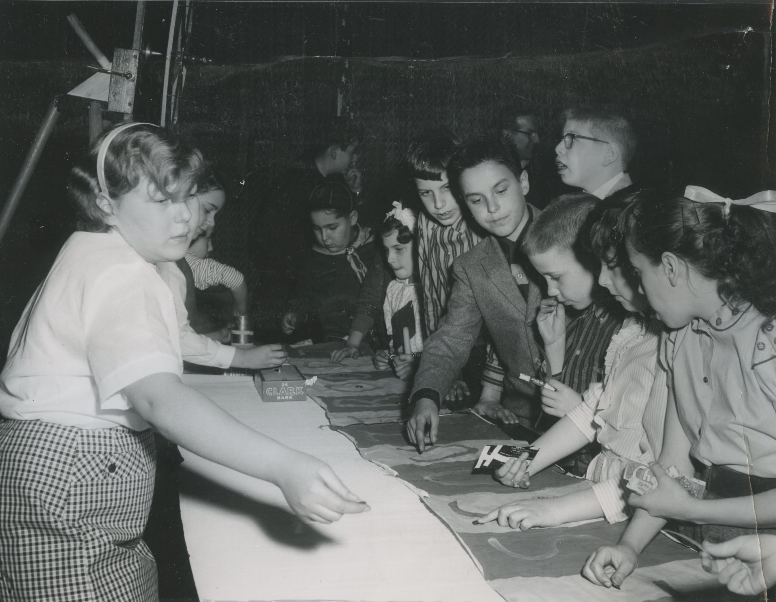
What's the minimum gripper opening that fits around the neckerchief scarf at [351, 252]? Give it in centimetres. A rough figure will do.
18 centimetres

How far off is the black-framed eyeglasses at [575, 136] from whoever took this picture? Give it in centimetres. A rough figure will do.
205 centimetres

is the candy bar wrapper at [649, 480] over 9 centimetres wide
no

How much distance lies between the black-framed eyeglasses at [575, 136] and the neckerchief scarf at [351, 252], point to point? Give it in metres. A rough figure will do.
0.94 metres

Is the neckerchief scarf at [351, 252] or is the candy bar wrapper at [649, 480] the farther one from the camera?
the neckerchief scarf

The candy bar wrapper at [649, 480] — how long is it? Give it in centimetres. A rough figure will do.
15 centimetres

